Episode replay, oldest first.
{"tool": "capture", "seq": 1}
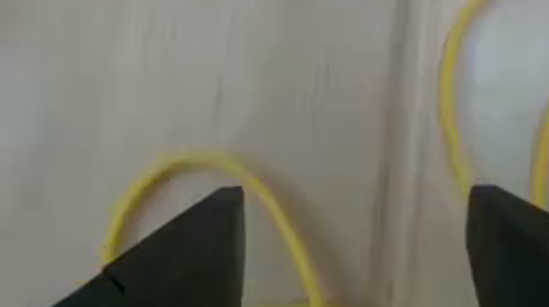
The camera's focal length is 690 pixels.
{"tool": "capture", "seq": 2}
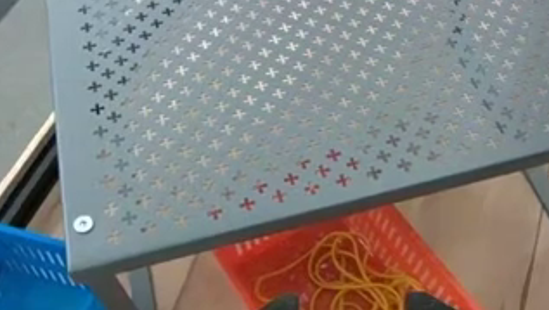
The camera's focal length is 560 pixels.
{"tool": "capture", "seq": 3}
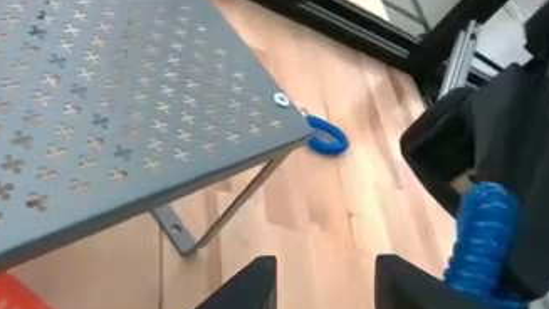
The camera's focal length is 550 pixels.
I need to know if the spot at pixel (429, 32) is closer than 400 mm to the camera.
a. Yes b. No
b
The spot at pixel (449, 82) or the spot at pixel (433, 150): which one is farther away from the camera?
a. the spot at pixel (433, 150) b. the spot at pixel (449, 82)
b
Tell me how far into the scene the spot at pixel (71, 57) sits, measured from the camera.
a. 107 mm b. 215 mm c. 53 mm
b
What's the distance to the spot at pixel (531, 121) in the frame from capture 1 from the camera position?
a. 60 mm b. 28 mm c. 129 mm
c
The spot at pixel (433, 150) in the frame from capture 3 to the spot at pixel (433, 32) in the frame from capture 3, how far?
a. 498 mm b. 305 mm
a
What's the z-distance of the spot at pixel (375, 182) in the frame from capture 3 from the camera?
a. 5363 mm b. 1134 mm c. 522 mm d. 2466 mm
c
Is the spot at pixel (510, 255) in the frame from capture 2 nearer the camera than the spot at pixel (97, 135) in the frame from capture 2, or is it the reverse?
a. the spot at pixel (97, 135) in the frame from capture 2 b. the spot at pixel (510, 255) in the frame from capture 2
a
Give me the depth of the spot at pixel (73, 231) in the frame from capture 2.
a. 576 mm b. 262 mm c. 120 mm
b
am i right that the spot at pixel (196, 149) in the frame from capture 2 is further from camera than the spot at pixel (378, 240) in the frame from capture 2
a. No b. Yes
a
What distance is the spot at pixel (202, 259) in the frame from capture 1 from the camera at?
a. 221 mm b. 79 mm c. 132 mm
b
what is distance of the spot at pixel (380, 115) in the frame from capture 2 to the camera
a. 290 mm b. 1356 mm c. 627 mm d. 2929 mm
a
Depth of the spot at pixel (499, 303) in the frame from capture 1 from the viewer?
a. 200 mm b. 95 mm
b
